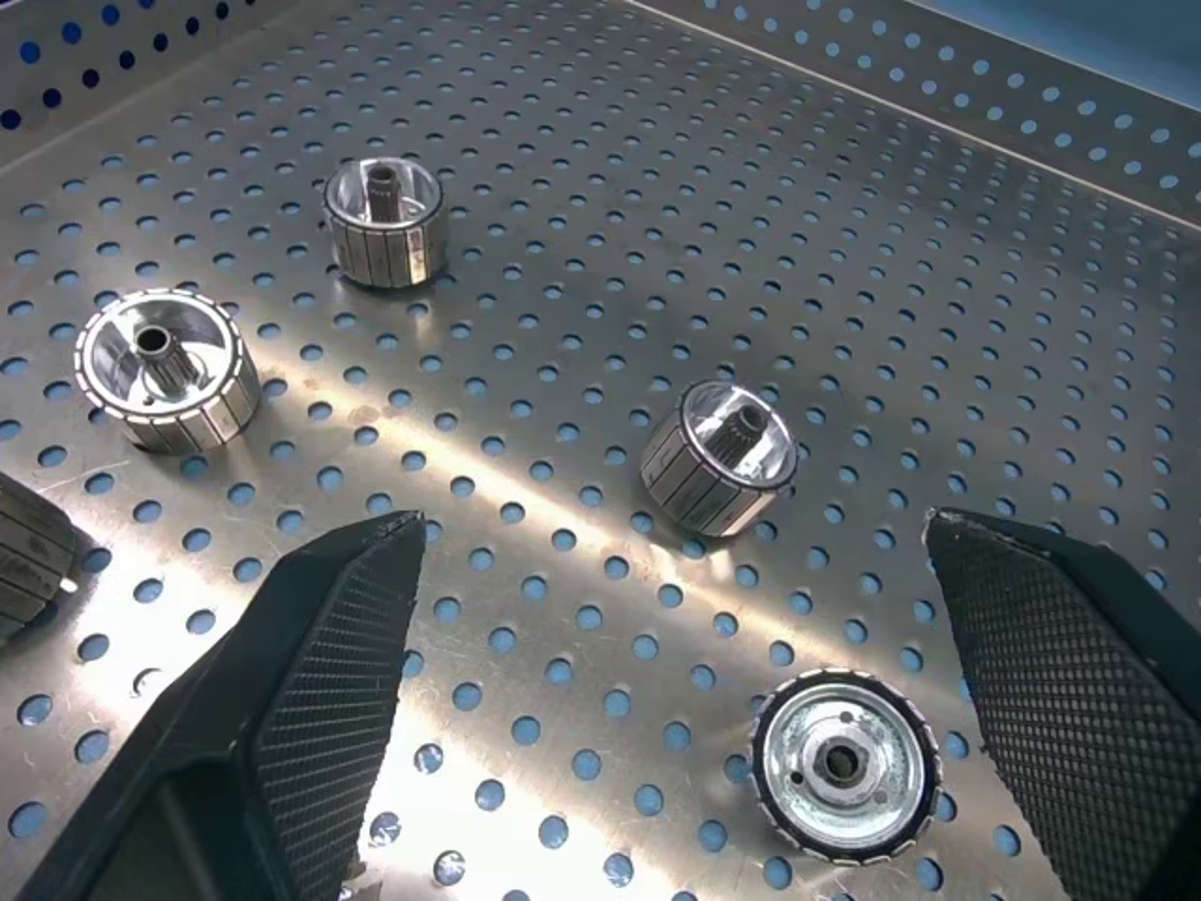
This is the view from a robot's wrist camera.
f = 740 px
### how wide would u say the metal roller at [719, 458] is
Measured across, the metal roller at [719, 458] comes to 3.5 cm.

